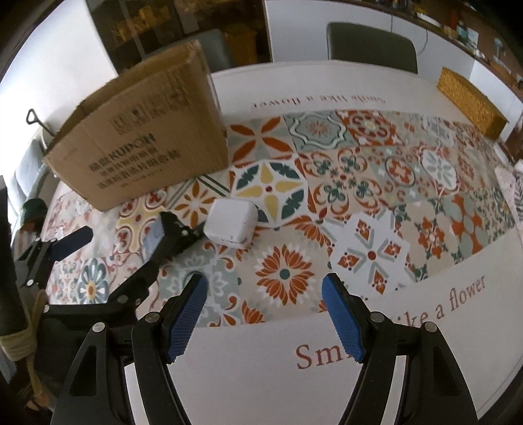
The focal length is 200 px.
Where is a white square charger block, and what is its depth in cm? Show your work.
Position in the image: (231, 222)
Opposite edges: (208, 214), (254, 228)
Size in the image = √((254 − 208)² + (228 − 214)²) = 48 px
Real size ≈ 4.7 cm
Distance from the camera = focal length × real size / size in the image = 200 × 4.7 / 48 = 19.6 cm
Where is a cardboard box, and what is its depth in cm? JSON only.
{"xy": [149, 131], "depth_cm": 16.6}
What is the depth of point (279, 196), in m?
0.22
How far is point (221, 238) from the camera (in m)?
0.18
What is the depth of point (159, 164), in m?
0.21
